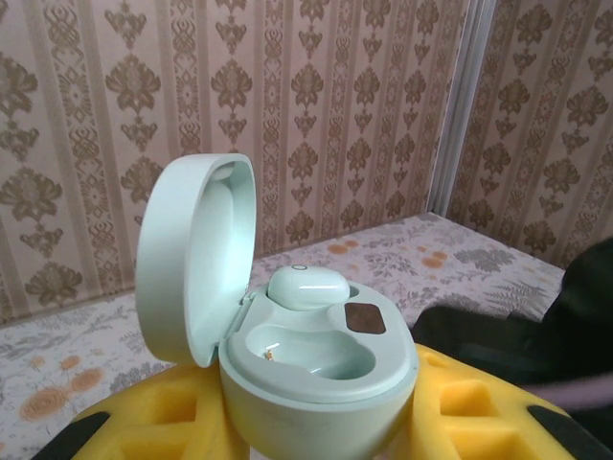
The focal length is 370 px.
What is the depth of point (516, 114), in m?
0.794
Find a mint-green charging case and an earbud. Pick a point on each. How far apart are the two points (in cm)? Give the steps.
Mint-green charging case: pixel (318, 385), depth ~ 5.9 cm
Earbud: pixel (301, 287), depth ~ 9.0 cm
Offset across the image ~ 1.1 cm
Depth offset = 9.0 - 5.9 = 3.1 cm
Distance = sqrt(offset across the image**2 + depth offset**2) = sqrt(1.1**2 + 3.1**2) = 3.3 cm
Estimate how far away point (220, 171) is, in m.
0.079
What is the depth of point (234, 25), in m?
0.542
